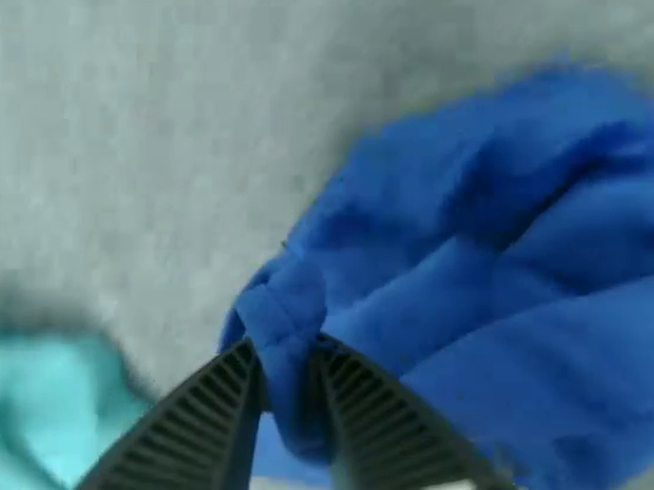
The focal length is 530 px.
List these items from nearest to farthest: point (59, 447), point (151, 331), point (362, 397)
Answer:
point (362, 397)
point (59, 447)
point (151, 331)

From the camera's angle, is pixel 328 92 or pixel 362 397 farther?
pixel 328 92

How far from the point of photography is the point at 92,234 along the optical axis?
10.62 inches

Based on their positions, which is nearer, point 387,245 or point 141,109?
point 387,245

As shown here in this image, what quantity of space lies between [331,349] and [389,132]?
0.481 feet

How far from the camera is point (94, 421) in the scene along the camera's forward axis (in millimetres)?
242

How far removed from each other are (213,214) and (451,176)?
0.381 ft

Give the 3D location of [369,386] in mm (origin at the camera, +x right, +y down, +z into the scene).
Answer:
(9, 29, 107)

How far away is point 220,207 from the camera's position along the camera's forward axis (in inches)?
10.34

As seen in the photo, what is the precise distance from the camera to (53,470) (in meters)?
0.233

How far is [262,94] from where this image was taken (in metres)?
0.260

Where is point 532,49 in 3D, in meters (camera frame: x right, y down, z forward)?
(0.094, -0.089, 0.246)

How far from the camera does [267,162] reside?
26.0cm

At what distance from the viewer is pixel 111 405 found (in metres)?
0.249

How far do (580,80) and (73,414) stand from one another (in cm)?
27.2

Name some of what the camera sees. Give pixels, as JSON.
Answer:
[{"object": "blue shirt", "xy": [513, 263]}]

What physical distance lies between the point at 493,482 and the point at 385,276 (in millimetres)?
158

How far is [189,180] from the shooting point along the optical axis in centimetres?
26.4
